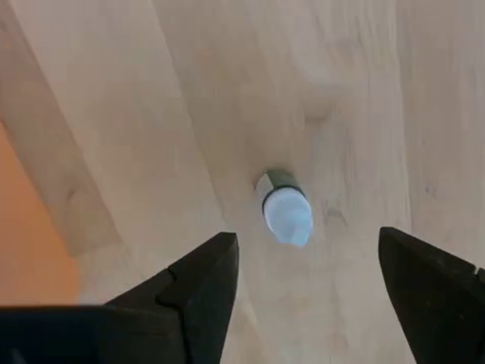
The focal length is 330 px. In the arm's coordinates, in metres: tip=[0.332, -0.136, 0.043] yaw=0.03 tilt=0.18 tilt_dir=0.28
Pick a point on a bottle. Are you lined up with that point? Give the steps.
Bottle: pixel (287, 208)
Going straight down, the gripper lands at: (302, 223)
Gap right in the picture ≈ -0.006 m
Gap up in the picture ≈ 0.005 m
Picture right, in the arm's axes = (cos(yaw), sin(yaw)) = (cos(0.03), sin(0.03)) = (1.000, 0.030)
Picture up, in the arm's axes = (-sin(yaw), cos(yaw)) = (-0.030, 1.000)
Move = gap right × picture right + gap up × picture up = -0.006 × (1.000, 0.030) + 0.005 × (-0.030, 1.000) = (-0.006, 0.005) m
New position = tip + move = (0.332, -0.136) + (-0.006, 0.005) = (0.326, -0.131) m
Length of the move = √((-0.006)² + 0.005²) = 0.008 m
Lined up (within 0.02 m)? 0.008 < 0.02, so yes
